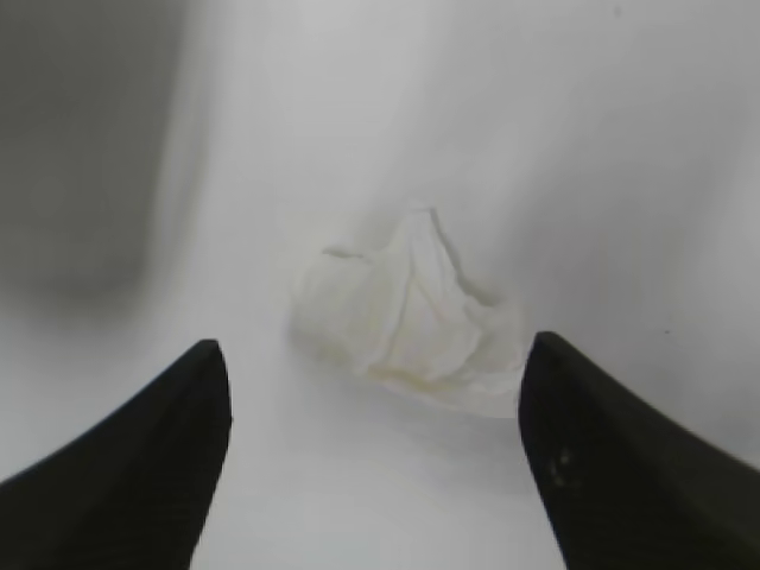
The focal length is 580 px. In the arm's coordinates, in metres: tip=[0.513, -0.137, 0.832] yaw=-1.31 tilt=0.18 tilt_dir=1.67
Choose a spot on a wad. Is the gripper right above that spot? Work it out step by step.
Wad: pixel (411, 315)
Spot straight below the gripper: (402, 291)
Offset right in the picture ~ 0.002 m
Offset up in the picture ~ -0.007 m
Picture right, in the arm's axes = (cos(yaw), sin(yaw)) = (cos(-1.31), sin(-1.31)) = (0.258, -0.966)
Picture up, in the arm's axes = (-sin(yaw), cos(yaw)) = (0.966, 0.258)
Move = offset right * picture right + offset up * picture up = 0.002 * (0.258, -0.966) + (-0.007) * (0.966, 0.258) = (-0.006, -0.004) m
Target = tip + move = (0.513, -0.137) + (-0.006, -0.004) = (0.507, -0.141) m
Distance to move = sqrt((-0.006)**2 + (-0.004)**2) = 0.007 m
Lined up (within 0.02 m)? 0.007 < 0.02, so yes
